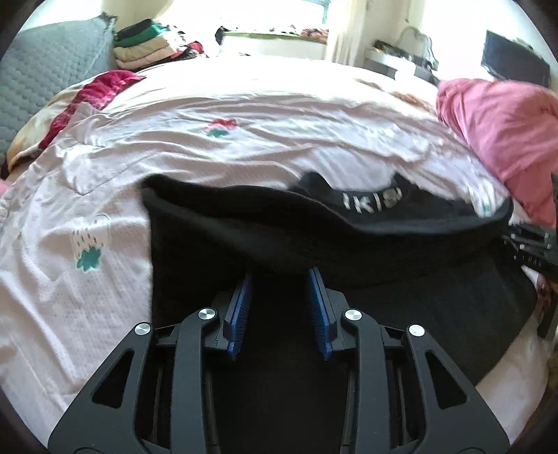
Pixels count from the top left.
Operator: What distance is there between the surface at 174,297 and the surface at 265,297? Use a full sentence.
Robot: The surface at 174,297 and the surface at 265,297 sit about 59 mm from each other.
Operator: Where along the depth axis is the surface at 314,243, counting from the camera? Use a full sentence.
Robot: From where the picture was taken, the surface at 314,243 is about 145 mm away.
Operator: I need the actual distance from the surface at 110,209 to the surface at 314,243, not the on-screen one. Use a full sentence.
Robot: The real-world distance between the surface at 110,209 and the surface at 314,243 is approximately 213 mm.
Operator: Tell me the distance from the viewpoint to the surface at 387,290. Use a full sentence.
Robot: The estimated depth of the surface at 387,290 from the camera is 145 mm.
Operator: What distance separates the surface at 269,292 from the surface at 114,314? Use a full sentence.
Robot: Taking depth into account, the surface at 269,292 and the surface at 114,314 are 125 mm apart.
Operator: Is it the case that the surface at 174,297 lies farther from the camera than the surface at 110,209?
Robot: no
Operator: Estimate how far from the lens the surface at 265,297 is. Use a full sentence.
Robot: The distance between the lens and the surface at 265,297 is 128 mm.
